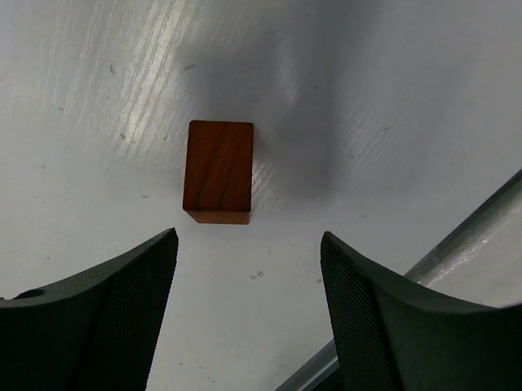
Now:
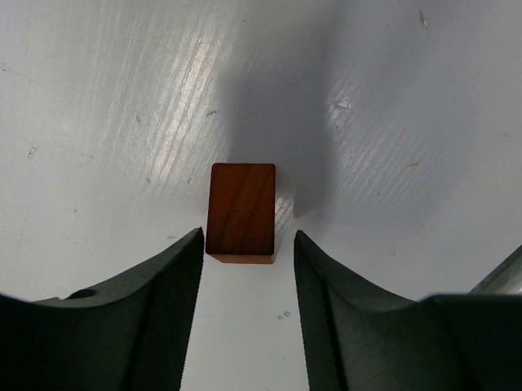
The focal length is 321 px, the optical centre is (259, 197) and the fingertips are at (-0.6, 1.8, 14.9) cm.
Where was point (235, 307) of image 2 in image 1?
[210, 267]
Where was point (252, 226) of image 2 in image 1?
[230, 183]
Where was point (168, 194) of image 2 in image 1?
[143, 151]
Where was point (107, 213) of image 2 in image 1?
[78, 170]
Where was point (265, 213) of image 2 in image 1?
[243, 171]
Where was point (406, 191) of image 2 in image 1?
[378, 155]
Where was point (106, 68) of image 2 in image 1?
[76, 10]
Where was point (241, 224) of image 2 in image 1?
[219, 182]
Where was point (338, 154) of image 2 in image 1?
[316, 115]
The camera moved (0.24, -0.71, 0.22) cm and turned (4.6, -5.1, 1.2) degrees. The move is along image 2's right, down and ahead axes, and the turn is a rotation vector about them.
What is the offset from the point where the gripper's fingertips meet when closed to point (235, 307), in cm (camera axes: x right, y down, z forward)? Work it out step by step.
Same point in image 1: (210, 267)
Lens distortion: small
Without the rotation = (210, 267) rotated by (-4.6, 5.1, -1.2) degrees = (240, 294)
Shift in y = 294 - 307 = -13 px
Pixels from centre = 294 - 197 = 97 px
Depth = (focal length * move down - pixels from centre * move ahead) / shift = (321 * (-0.71) - 97 * 0.22) / (-13) = (-227.91 - 21.34) / (-13) = -249.25 / (-13) = 19.2 cm
Right of the camera = (x - centre x) * depth / focal length = (235 - 259) * 19.2 / 321 = -1.4 cm
Down from the camera = (y - centre y) * depth / focal length = (307 - 197) * 19.2 / 321 = 6.6 cm
Offset = (right, down, depth) - fingertips = (-1.4, 6.6, 19.2) - (-0.6, 1.8, 14.9) = (-0.8, 4.8, 4.3) cm
Between the fingers? no
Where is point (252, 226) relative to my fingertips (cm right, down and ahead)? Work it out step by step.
Same point in image 1: (230, 183)
Lens distortion: small
Without the rotation = (230, 183) rotated by (-4.6, 5.1, -1.2) degrees = (259, 209)
Shift in y = 209 - 226 = -17 px
Pixels from centre = 209 - 197 = 12 px
Depth = (focal length * move down - pixels from centre * move ahead) / shift = (321 * (-0.71) - 12 * 0.22) / (-17) = (-227.91 - 2.64) / (-17) = -230.55 / (-17) = 13.6 cm
Right of the camera = (x - centre x) * depth / focal length = (252 - 259) * 13.6 / 321 = -0.3 cm
Down from the camera = (y - centre y) * depth / focal length = (226 - 197) * 13.6 / 321 = 1.2 cm
Offset = (right, down, depth) - fingertips = (-0.3, 1.2, 13.6) - (-0.6, 1.8, 14.9) = (0.3, -0.6, -1.3) cm
Between the fingers? maybe
